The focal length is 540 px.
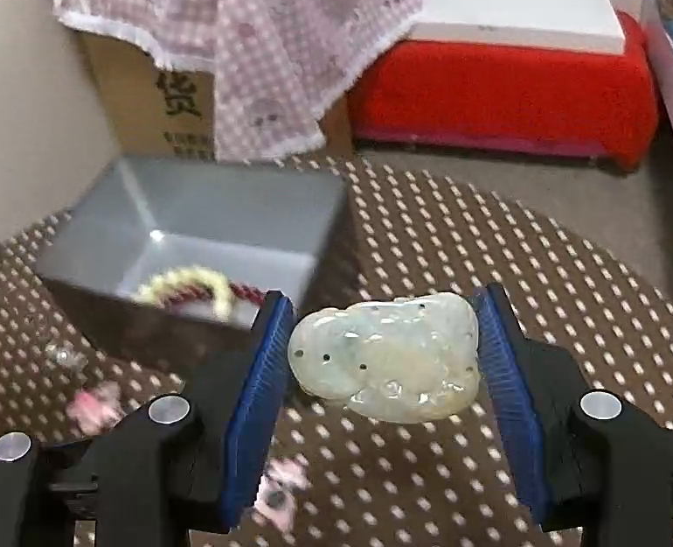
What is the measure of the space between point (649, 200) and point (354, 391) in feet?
4.578

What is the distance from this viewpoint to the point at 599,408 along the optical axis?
0.074m

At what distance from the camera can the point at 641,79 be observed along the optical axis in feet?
3.490

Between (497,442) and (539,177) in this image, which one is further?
(539,177)

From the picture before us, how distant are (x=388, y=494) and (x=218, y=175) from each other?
18.6 centimetres

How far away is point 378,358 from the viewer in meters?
0.117

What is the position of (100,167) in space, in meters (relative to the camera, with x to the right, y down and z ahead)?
(-0.550, -0.225, 1.156)

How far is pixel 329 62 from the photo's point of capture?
0.996 meters

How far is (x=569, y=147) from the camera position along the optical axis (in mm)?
1266

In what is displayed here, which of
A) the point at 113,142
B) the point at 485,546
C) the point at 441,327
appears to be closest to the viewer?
the point at 441,327

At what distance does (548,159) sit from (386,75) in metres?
0.510

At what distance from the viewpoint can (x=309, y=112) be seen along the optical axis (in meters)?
0.899

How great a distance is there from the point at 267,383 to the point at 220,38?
2.587 ft

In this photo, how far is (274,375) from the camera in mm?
103

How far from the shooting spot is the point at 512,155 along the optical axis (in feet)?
4.617

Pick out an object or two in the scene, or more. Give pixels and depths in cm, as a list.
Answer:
- pale green carved jade pendant (384,354): 11.7 cm

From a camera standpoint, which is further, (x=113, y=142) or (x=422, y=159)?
(x=422, y=159)

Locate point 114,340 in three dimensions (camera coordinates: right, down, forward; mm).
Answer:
(-119, 40, 274)
